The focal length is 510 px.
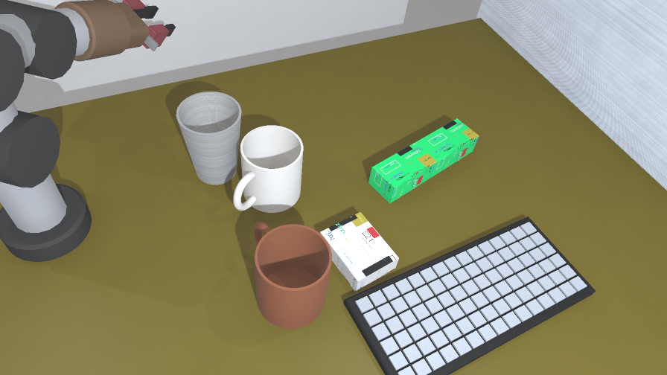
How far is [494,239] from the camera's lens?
690mm

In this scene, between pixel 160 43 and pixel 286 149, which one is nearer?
pixel 286 149

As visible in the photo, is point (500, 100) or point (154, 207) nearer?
point (154, 207)

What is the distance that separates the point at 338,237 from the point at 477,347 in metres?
0.211

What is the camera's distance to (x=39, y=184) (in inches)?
22.39

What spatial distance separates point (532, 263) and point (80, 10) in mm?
663

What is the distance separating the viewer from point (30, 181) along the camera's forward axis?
0.533 m

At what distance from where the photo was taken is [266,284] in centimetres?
53.8

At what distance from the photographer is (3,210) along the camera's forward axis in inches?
24.69

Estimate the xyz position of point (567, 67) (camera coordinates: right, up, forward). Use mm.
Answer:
(416, 214, 907)

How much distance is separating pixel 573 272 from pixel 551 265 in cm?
2.9

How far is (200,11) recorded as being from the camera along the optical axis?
3.593ft

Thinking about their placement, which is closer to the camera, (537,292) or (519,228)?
(537,292)

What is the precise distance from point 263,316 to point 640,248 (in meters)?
0.536

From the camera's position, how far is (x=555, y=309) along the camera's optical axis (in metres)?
0.633

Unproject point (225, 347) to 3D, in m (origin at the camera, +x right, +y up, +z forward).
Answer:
(-0.122, -0.182, 0.580)

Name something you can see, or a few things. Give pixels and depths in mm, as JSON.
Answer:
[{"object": "cup", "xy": [214, 146], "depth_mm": 654}, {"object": "mug", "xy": [266, 181], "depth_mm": 654}, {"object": "box", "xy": [422, 160], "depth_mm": 743}]

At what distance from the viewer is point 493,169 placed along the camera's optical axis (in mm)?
796
